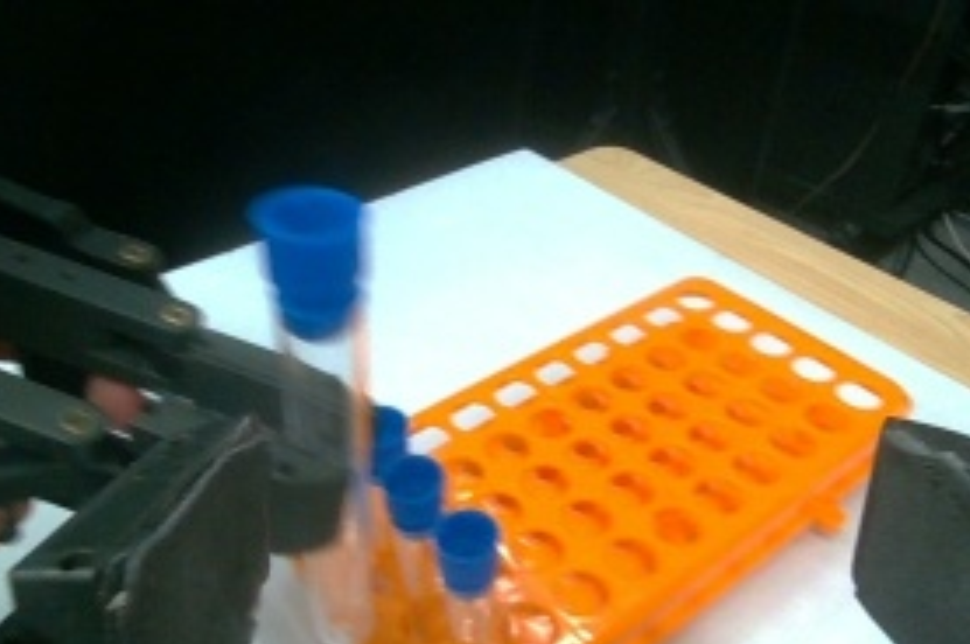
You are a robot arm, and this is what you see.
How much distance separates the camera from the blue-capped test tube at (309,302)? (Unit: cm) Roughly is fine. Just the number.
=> 12
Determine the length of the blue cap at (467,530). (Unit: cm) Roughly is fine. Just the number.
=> 2
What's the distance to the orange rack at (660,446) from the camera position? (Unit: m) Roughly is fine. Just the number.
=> 0.30
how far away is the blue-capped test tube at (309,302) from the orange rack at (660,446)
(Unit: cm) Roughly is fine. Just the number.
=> 20
